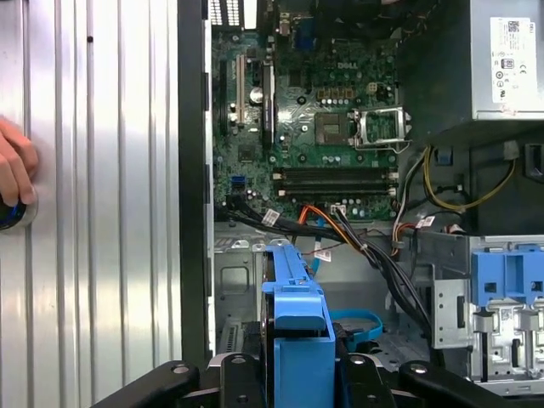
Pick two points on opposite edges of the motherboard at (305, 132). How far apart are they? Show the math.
Actual size ≈ 21.3 cm
Edge pixels: (301, 206), (310, 40)
Size in the image = √((310 − 301)² + (206 − 40)²) = 166 px
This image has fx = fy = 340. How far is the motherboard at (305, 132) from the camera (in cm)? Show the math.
Depth = focal length × actual size / size in the image = 340 × 21.3 / 166 = 43.6 cm
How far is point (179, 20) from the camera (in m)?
0.270
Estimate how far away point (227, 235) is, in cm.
43.7
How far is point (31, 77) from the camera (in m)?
0.438
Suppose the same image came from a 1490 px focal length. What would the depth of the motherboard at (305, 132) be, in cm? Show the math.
Depth = focal length × actual size / size in the image = 1490 × 21.3 / 166 = 191.2 cm
